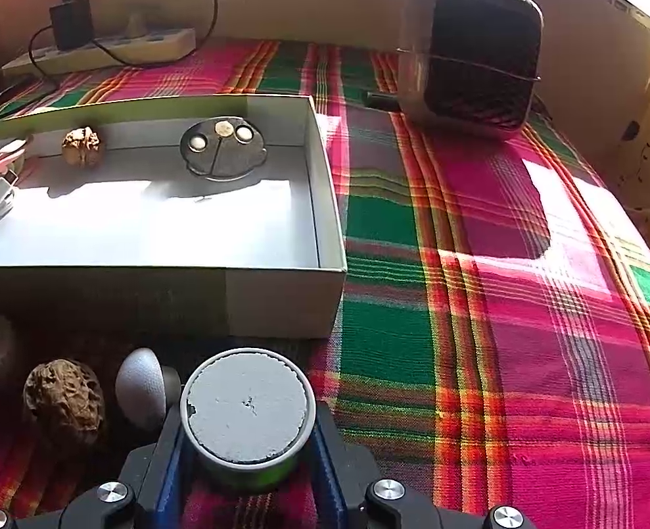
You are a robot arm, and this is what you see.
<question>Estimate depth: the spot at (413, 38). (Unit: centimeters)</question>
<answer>26.2 cm</answer>
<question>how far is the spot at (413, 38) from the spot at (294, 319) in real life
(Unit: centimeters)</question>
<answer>23.8 cm</answer>
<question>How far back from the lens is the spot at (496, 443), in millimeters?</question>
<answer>128 mm</answer>
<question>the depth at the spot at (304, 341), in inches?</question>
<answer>5.8 in</answer>
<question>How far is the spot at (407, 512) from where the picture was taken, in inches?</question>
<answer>2.7 in</answer>
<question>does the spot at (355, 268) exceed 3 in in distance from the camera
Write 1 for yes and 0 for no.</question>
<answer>1</answer>
